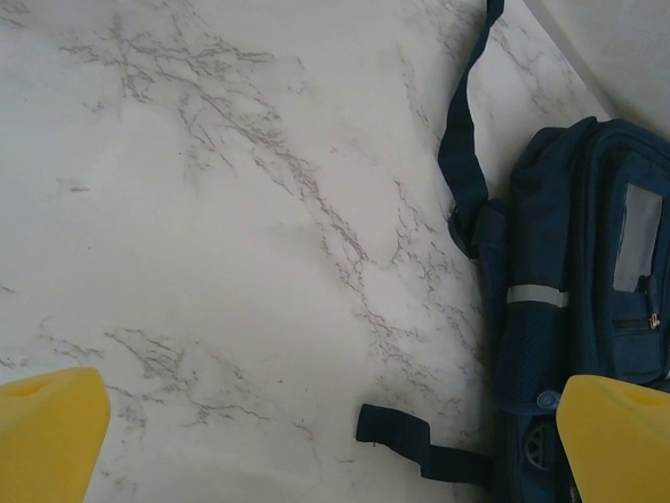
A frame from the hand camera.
Of the loose strap at x=462, y=111 and the point at x=184, y=150, the more remote from the camera is the loose strap at x=462, y=111.
Measured from the camera, the farther of the student bag at x=582, y=282 and the point at x=321, y=110 is the student bag at x=582, y=282.
Of the point at x=437, y=101 and the point at x=223, y=406, the one with the larger depth is the point at x=437, y=101.
